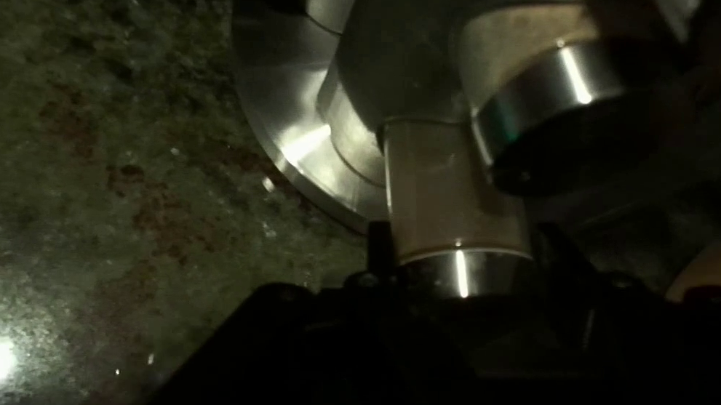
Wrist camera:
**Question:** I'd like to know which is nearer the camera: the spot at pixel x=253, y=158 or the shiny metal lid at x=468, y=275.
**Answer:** The shiny metal lid at x=468, y=275.

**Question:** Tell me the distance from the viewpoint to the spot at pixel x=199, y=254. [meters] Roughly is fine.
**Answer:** Approximately 0.22 m.

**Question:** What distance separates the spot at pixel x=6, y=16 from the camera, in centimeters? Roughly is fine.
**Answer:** Approximately 23 cm.

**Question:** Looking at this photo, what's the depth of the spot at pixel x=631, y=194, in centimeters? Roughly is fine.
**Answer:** Approximately 27 cm.

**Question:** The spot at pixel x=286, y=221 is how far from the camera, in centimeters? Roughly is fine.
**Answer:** Approximately 23 cm.

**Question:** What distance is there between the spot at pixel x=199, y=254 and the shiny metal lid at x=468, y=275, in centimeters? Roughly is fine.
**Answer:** Approximately 12 cm.

